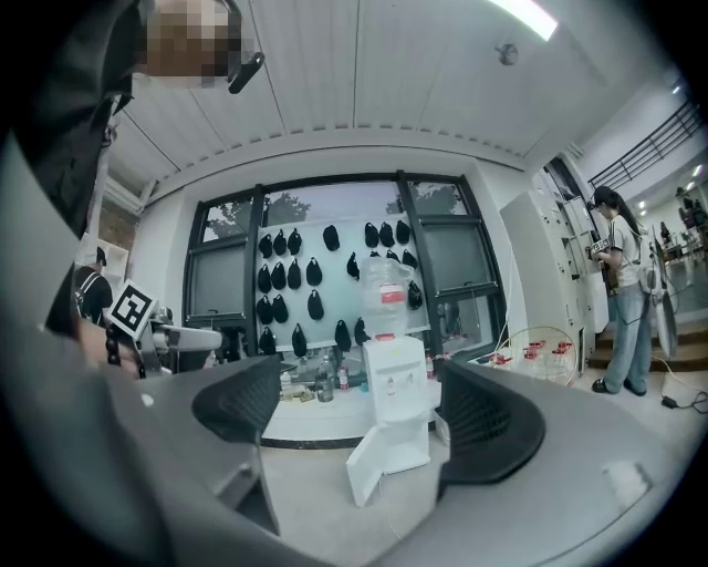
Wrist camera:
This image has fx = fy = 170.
### Could you estimate how far point (x=320, y=299) is from the camera?
1.54 meters

### depth of point (x=328, y=279)
1.60 meters

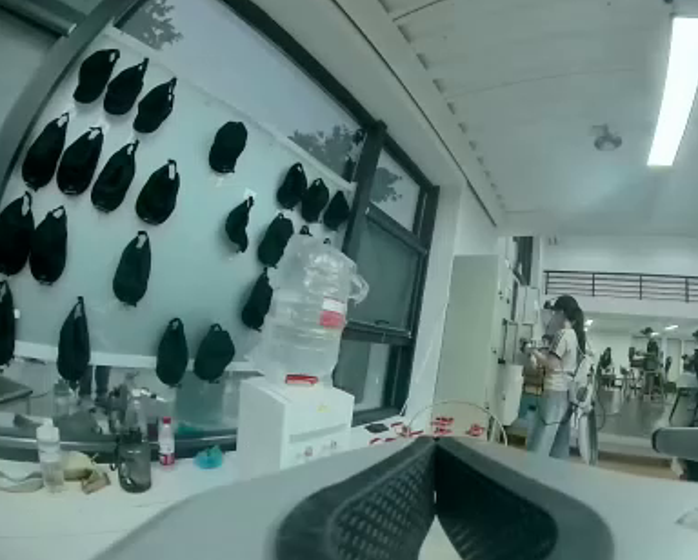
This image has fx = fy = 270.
### Could you estimate how far the dispenser located at (x=297, y=413) is from the camera?
0.79 meters

### depth of point (x=335, y=222)
1.81 meters

